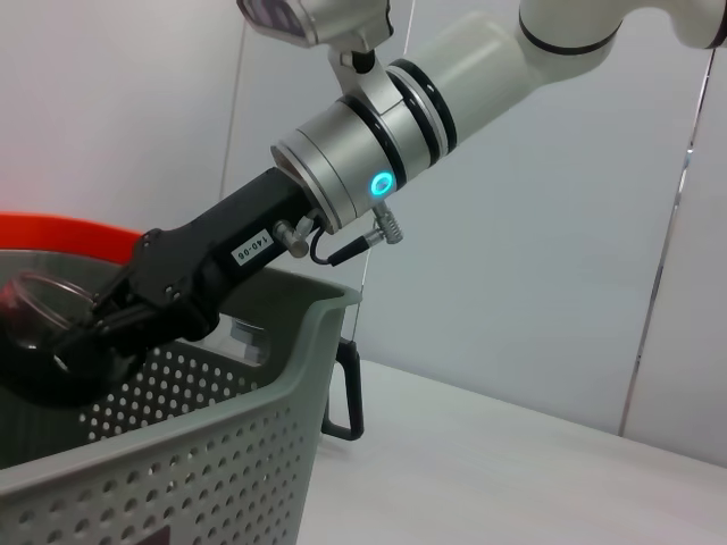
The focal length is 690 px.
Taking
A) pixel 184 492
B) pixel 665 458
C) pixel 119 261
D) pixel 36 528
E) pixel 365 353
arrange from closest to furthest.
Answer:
pixel 36 528 < pixel 184 492 < pixel 119 261 < pixel 665 458 < pixel 365 353

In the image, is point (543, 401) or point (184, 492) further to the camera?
point (543, 401)

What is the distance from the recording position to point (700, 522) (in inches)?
25.47

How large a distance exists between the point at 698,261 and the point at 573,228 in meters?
0.149

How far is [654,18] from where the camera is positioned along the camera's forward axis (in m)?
0.836

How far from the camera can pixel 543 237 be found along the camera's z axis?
3.002ft

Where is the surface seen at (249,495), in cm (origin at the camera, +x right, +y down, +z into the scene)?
(-4.8, 9.9, 31.4)

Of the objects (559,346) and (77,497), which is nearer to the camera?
(77,497)

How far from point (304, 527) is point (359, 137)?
11.78 inches

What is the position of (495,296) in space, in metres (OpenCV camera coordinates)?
(0.191, 0.027, 0.948)

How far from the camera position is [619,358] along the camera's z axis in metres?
0.879

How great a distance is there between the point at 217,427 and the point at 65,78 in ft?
1.088

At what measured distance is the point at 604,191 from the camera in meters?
0.877

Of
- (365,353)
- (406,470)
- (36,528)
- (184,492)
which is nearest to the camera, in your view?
(36,528)

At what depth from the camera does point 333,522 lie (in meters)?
0.526

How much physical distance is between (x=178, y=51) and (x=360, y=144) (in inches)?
11.11

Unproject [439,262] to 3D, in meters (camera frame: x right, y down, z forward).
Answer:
(0.118, -0.020, 0.982)

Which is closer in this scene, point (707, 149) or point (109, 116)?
point (109, 116)

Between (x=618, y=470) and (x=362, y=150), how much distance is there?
54.5 cm

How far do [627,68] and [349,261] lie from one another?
1.493 feet

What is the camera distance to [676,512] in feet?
2.173

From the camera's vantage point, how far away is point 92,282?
479 mm

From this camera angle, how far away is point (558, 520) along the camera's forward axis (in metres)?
0.601
